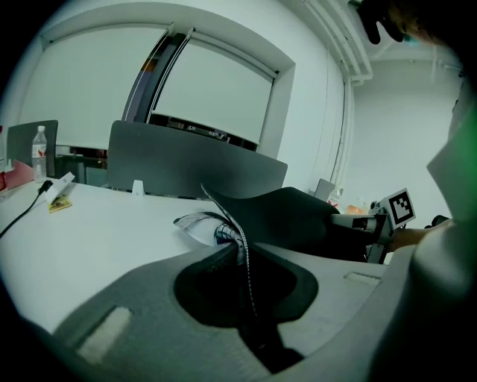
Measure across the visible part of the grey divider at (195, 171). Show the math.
True span ≈ 22.9 cm
Opposite edges: (192, 197), (200, 135)
Span in the image = √((200 - 192)² + (197 - 135)²) = 63 px
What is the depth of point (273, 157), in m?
0.657
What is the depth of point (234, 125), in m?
0.655
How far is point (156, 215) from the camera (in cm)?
27.4
